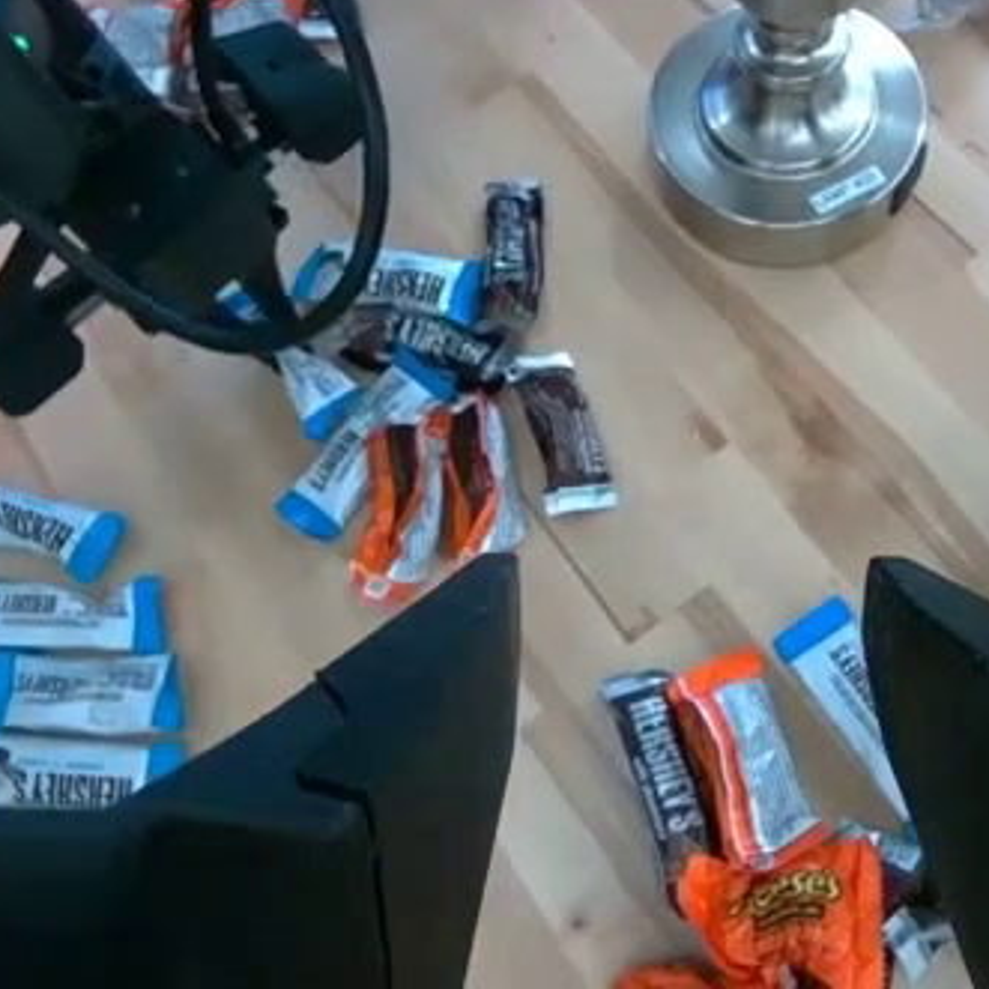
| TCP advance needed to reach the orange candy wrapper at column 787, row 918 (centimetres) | 16.8 |
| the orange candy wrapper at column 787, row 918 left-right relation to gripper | right |
